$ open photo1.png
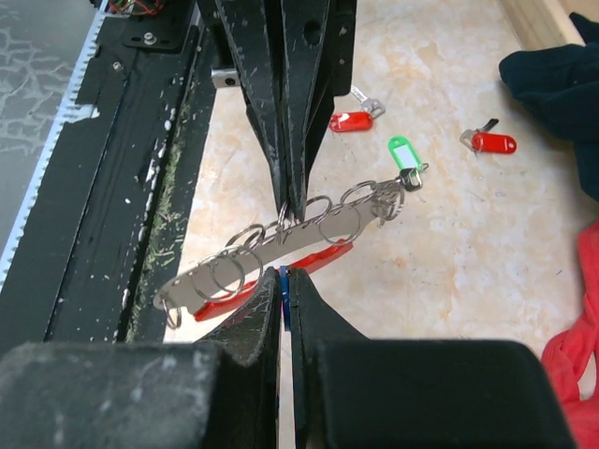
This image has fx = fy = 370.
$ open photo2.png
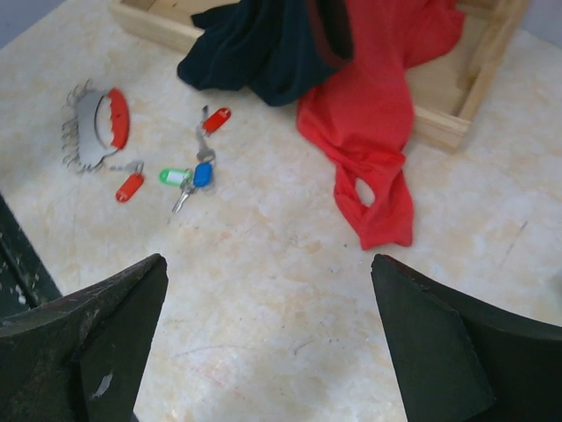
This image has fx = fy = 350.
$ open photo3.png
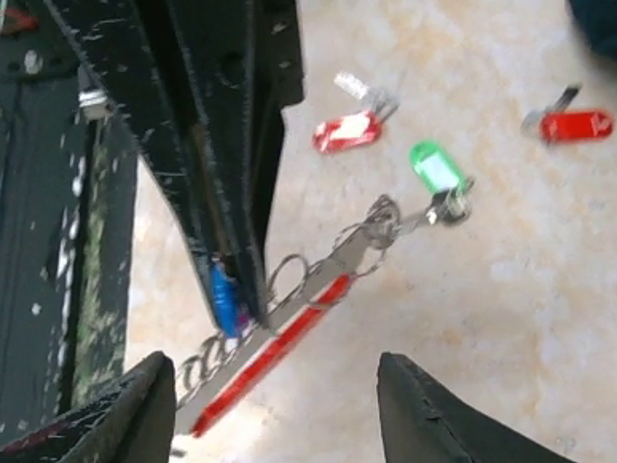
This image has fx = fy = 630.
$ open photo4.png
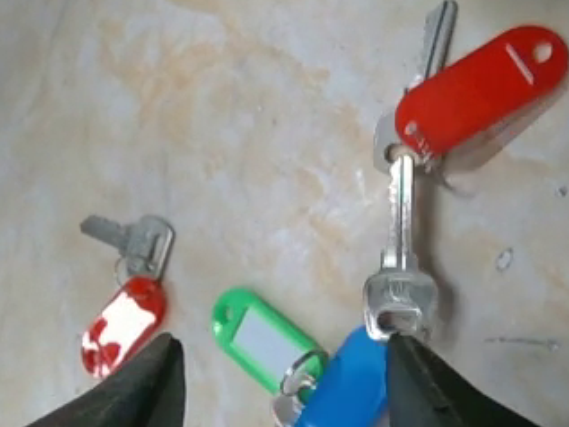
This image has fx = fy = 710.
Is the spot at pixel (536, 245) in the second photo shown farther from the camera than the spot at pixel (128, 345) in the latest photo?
yes
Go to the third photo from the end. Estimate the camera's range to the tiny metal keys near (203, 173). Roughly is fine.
460 millimeters
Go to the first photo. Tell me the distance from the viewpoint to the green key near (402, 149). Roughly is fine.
385 millimeters
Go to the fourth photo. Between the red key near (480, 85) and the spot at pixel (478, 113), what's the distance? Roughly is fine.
8 millimeters
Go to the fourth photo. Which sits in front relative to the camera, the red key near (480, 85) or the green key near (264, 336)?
the red key
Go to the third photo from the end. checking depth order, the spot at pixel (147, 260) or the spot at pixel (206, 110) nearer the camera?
the spot at pixel (147, 260)
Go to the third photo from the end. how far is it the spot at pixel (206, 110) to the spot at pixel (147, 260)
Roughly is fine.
418 millimeters
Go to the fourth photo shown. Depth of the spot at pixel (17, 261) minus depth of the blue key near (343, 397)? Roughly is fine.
123 millimeters
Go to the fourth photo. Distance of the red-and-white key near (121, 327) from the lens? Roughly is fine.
263 millimeters
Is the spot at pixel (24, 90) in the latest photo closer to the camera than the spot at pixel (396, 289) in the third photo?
yes
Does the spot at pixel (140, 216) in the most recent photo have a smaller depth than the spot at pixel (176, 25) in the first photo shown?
yes
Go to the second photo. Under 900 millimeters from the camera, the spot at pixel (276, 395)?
yes
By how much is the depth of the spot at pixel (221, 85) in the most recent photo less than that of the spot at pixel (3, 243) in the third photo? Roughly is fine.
182 millimeters
